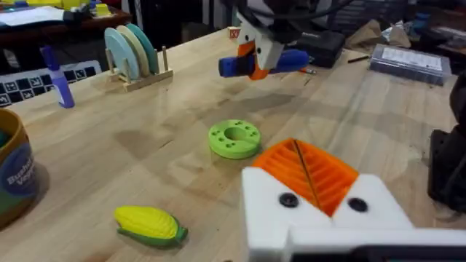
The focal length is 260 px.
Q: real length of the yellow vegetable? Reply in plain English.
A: Roughly 88mm at its longest.
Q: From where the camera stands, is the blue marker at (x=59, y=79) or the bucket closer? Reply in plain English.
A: The bucket, I think.
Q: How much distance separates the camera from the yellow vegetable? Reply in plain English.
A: Close to 294mm.
